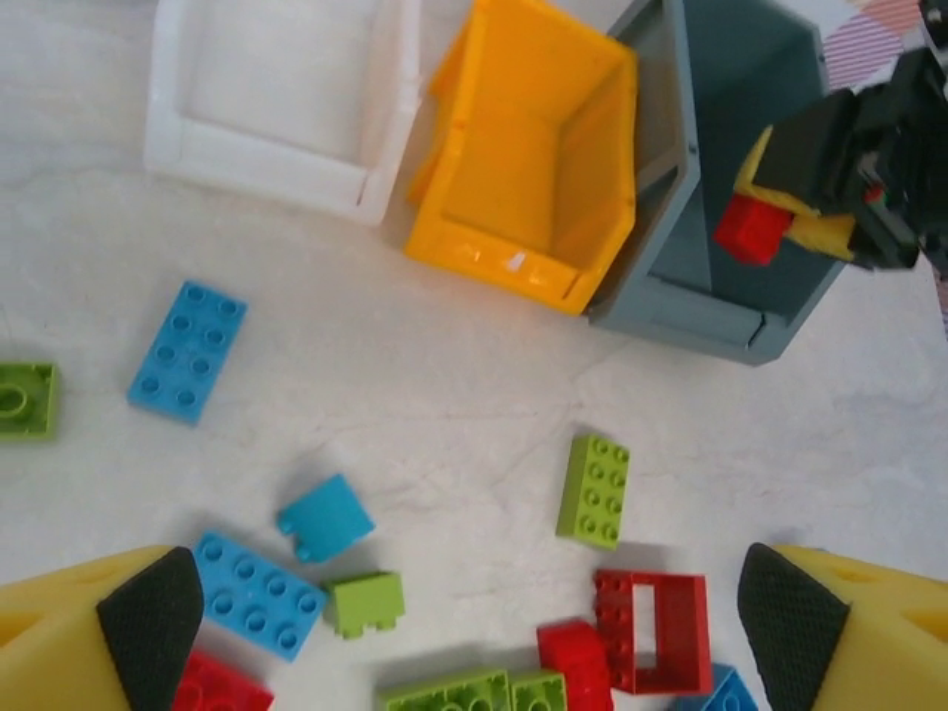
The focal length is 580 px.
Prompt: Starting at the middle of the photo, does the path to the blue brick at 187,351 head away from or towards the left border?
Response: Towards.

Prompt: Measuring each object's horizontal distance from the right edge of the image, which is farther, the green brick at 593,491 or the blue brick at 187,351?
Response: The blue brick.

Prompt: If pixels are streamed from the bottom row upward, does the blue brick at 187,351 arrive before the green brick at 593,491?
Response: No.

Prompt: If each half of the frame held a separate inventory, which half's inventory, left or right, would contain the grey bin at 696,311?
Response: Right.

